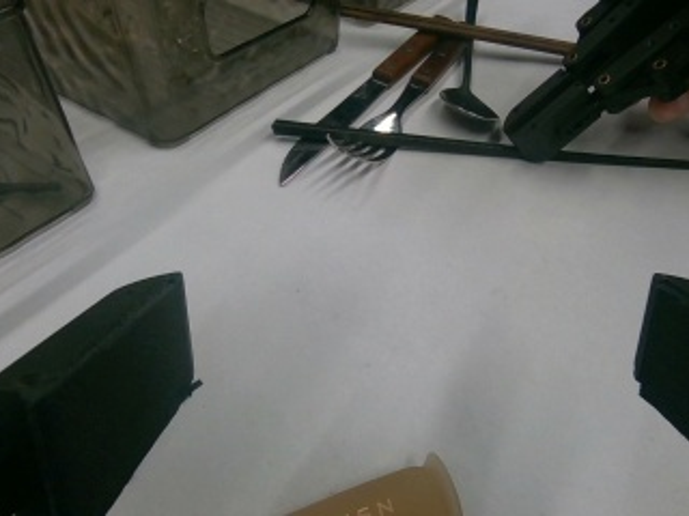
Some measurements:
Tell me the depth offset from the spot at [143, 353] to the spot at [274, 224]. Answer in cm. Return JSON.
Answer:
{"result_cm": 12}
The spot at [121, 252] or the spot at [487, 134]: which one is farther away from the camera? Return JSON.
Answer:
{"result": "spot at [487, 134]"}
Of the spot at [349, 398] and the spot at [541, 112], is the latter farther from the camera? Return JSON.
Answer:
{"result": true}
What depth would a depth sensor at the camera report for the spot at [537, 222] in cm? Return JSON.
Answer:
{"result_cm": 21}
